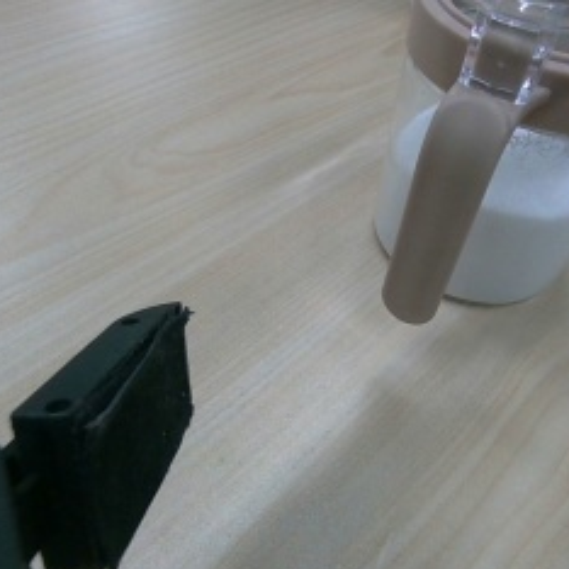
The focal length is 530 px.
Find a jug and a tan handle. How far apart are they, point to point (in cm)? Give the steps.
Jug: pixel (538, 79), depth: about 12.4 cm
Tan handle: pixel (477, 117), depth: about 11.7 cm
Gap across the image: about 2.0 cm
Depth gap = 12.4 - 11.7 = 0.7 cm
Distance = sqrt(gap across the image^2 + depth gap^2) = sqrt(2.0^2 + 0.7^2) = 2.1 cm
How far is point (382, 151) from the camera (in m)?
0.25
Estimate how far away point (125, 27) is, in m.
0.30
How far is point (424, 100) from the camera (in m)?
0.15
